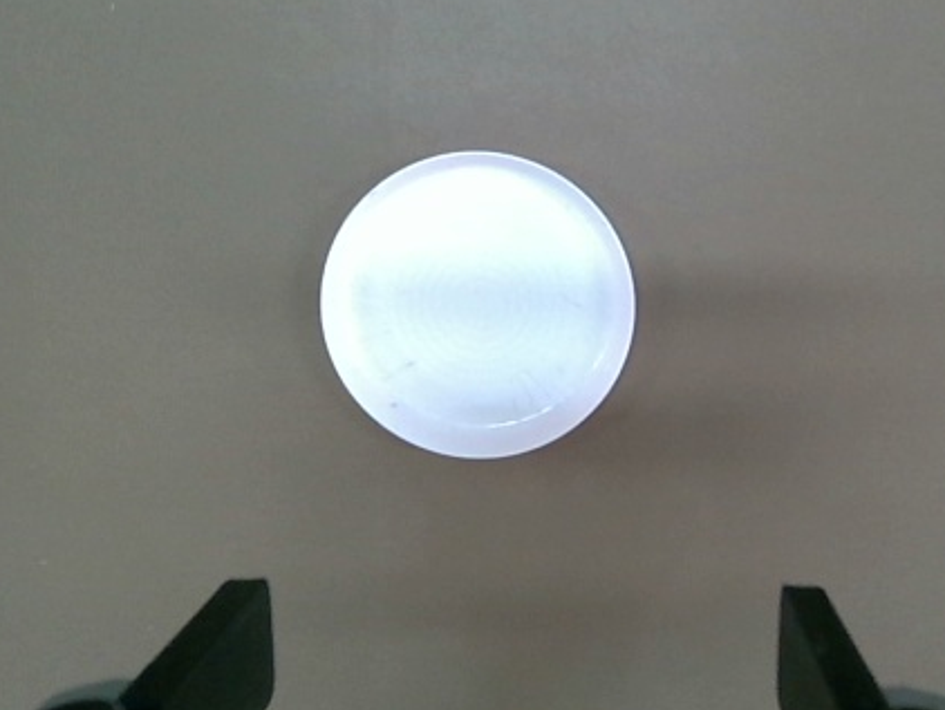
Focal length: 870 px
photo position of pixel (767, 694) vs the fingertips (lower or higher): lower
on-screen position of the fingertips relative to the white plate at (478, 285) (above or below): below
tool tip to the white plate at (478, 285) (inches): 15
